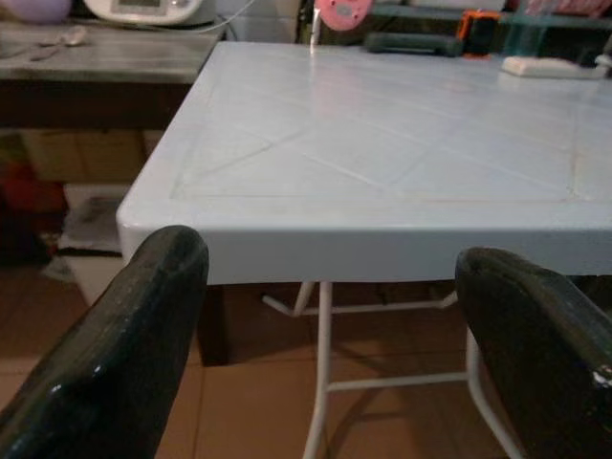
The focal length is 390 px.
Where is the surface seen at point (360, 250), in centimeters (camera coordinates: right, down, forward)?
(2.8, 1.3, 21.9)

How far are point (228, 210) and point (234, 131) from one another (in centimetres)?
14.3

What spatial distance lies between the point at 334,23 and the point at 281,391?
32.66 inches

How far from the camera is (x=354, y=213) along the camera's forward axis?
22.5cm

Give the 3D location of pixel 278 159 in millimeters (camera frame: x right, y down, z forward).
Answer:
(-24, -51, 289)

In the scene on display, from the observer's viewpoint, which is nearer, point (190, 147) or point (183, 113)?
point (190, 147)

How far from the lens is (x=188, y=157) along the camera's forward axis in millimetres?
282

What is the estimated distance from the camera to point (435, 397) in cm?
93.9

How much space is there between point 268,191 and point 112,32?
0.814m

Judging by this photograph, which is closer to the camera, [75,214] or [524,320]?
[524,320]

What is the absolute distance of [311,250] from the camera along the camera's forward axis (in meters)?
0.215

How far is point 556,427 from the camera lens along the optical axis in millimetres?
65

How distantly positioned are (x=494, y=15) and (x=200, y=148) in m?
0.769

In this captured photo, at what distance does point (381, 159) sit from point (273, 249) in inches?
5.26

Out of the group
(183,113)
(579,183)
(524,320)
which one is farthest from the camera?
(183,113)

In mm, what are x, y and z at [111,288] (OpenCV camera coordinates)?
(-36, 11, 70)

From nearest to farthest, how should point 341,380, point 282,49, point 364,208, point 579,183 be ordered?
1. point 364,208
2. point 579,183
3. point 282,49
4. point 341,380

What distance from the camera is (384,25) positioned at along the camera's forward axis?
2.851ft

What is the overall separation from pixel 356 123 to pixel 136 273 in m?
0.332

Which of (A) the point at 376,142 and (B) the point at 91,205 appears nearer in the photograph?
(A) the point at 376,142

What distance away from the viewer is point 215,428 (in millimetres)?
848

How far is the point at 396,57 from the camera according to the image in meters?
0.755

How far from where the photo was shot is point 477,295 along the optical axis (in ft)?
0.303
